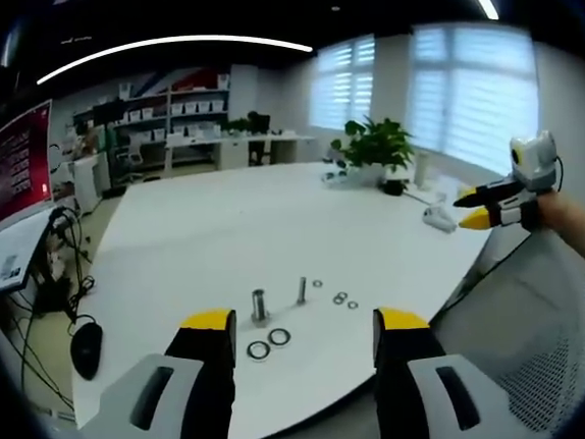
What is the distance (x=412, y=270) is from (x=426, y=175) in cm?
91.7

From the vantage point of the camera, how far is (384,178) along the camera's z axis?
105.6 cm

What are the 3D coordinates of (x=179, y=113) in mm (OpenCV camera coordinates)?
(-2751, -2534, 4246)

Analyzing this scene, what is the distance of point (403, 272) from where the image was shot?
44.8 cm

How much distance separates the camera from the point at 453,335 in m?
0.27

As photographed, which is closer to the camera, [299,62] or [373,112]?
[373,112]

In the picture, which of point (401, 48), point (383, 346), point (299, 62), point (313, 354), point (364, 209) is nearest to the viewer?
point (383, 346)

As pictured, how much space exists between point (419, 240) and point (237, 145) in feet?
9.51

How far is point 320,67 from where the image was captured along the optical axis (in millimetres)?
3521

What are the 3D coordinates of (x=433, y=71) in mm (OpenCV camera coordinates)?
(1636, -1729, 1666)

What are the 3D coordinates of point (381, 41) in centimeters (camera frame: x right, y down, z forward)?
(126.6, -258.6, 212.0)

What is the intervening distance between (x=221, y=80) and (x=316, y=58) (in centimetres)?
241.8

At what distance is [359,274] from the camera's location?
44.7cm

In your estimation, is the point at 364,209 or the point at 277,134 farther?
the point at 277,134

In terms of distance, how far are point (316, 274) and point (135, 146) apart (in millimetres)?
5221

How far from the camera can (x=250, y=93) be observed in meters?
4.76

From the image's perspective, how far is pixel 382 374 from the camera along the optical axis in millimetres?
63

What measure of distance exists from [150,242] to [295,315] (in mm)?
435

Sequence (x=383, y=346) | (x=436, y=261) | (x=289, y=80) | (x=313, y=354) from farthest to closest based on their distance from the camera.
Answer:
1. (x=289, y=80)
2. (x=436, y=261)
3. (x=313, y=354)
4. (x=383, y=346)

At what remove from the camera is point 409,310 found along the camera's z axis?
343 mm

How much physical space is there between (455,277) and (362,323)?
0.999 feet

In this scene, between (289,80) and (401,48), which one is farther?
(289,80)

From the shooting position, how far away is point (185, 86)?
13.328 ft
